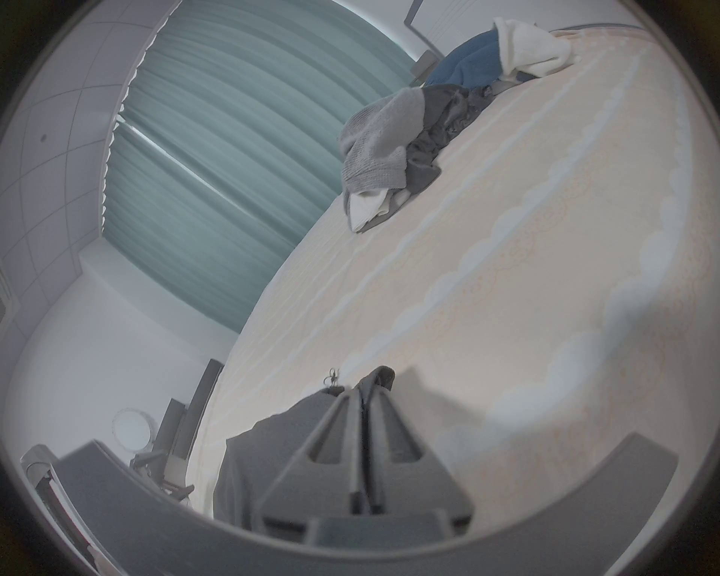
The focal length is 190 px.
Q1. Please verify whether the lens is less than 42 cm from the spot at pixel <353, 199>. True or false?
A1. true

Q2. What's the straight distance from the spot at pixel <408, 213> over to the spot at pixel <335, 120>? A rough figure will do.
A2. 138 cm

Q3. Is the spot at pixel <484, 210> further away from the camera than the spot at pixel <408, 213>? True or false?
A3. false

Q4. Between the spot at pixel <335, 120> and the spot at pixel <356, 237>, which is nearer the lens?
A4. the spot at pixel <356, 237>

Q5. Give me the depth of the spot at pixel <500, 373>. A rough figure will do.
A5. 6 cm

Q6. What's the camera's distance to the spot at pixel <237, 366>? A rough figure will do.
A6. 56 cm

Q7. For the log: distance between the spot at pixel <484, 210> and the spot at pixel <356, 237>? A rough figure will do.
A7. 21 cm

